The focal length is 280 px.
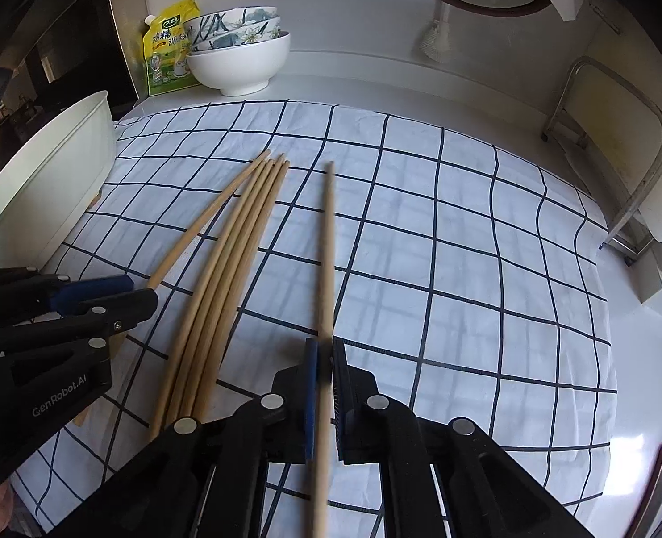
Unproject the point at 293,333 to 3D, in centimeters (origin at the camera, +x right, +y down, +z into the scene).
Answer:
(-1.8, 3.2, 13.1)

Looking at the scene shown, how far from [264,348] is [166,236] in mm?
106

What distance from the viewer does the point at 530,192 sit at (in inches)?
6.82

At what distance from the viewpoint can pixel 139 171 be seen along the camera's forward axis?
0.678ft

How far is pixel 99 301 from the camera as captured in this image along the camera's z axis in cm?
9.0

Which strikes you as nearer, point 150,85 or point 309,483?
point 309,483

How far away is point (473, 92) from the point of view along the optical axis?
0.289 m

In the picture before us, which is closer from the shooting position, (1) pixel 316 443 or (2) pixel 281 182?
(1) pixel 316 443

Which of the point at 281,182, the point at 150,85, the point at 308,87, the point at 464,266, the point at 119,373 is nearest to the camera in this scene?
the point at 119,373

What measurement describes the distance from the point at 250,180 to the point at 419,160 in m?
0.130

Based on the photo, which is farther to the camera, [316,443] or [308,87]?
[308,87]

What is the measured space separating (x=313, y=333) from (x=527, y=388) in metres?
0.124

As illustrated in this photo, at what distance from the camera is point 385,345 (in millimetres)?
129

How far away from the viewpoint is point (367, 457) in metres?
0.064

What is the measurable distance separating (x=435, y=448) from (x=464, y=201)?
0.176m

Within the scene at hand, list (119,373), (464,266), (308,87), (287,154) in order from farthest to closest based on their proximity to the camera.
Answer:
(308,87), (287,154), (464,266), (119,373)

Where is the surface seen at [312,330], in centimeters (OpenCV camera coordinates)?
(-0.9, 3.0, 13.2)

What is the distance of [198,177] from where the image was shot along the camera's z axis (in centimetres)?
19.5

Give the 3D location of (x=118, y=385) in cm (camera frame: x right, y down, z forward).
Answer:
(-11.8, 6.3, 10.8)

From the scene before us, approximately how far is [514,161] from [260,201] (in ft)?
0.662

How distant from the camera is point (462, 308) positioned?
14.0 cm

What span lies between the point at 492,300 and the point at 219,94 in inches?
15.57

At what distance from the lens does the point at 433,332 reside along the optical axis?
132 millimetres
